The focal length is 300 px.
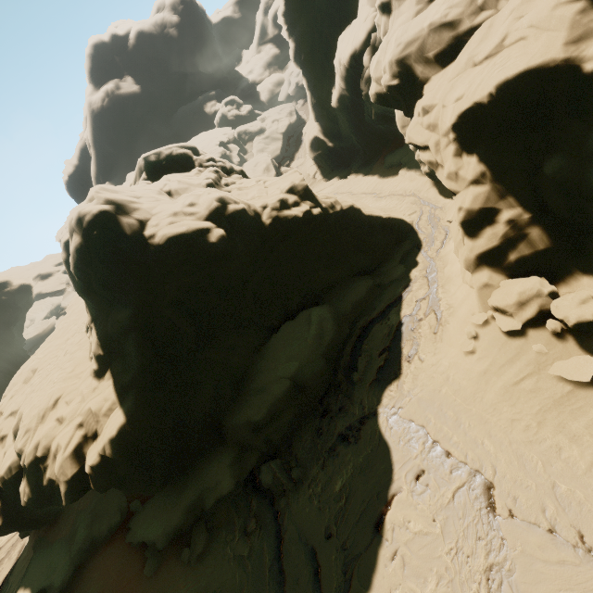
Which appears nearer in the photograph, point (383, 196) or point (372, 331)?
point (372, 331)

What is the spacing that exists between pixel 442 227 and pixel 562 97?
392 inches

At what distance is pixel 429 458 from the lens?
904 cm

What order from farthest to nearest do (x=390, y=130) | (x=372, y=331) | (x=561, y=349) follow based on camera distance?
1. (x=390, y=130)
2. (x=372, y=331)
3. (x=561, y=349)

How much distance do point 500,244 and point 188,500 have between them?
48.5 feet

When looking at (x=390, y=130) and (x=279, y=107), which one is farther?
(x=279, y=107)

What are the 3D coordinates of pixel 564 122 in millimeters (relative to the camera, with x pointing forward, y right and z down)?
(8781, 7944, -5145)

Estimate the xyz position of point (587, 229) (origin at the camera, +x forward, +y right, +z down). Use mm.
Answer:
(8617, 8469, -1952)

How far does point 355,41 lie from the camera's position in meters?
23.0

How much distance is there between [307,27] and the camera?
101ft

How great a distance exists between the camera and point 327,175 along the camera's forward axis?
40188 millimetres

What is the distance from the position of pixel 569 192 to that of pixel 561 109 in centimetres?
247

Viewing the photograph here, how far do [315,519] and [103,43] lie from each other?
106402mm

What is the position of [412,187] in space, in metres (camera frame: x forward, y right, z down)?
(23.31, 9.14, -8.56)

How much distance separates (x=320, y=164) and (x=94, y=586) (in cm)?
4357

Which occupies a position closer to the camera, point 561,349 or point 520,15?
point 561,349

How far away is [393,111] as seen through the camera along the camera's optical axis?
24719 millimetres

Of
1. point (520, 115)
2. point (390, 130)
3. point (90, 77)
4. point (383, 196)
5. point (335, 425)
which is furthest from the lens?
point (90, 77)

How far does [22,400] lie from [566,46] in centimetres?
2696

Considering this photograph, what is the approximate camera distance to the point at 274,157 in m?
51.7

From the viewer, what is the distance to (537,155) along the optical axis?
937cm

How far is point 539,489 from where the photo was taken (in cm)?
724

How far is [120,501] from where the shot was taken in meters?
13.0
